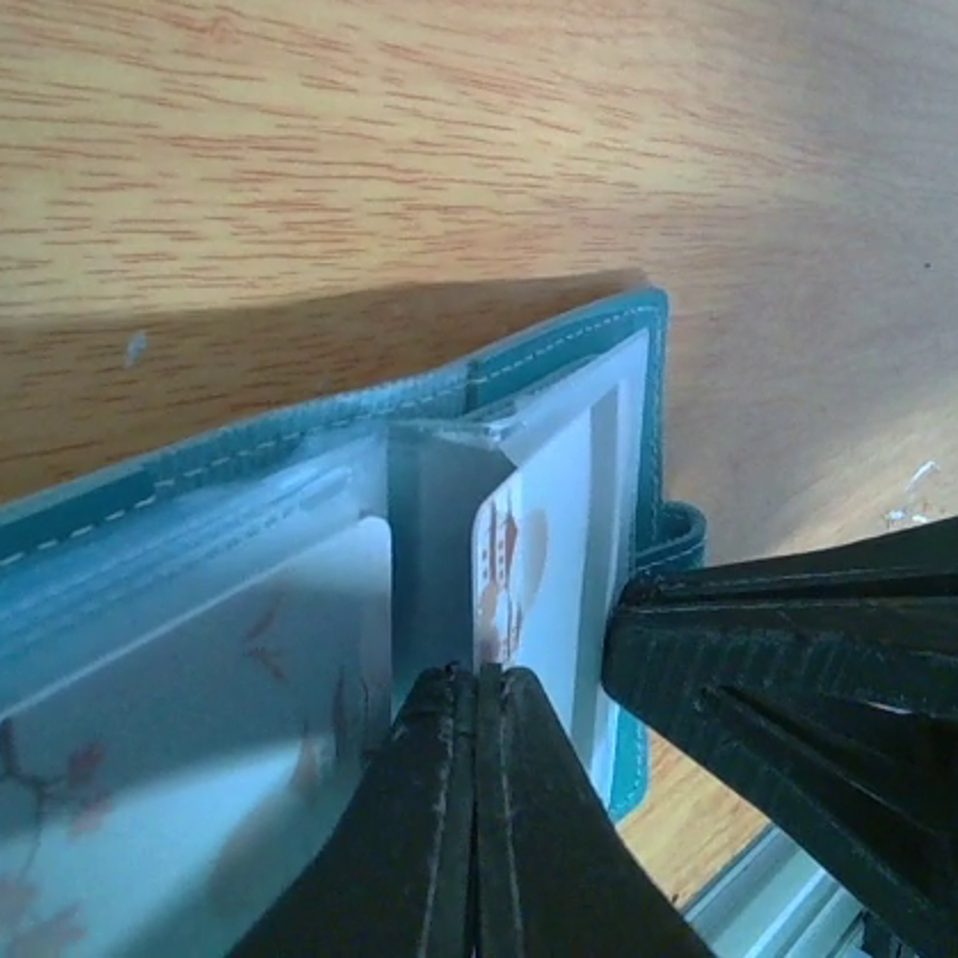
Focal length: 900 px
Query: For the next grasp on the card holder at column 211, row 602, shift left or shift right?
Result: left
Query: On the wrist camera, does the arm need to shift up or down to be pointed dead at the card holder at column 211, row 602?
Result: up
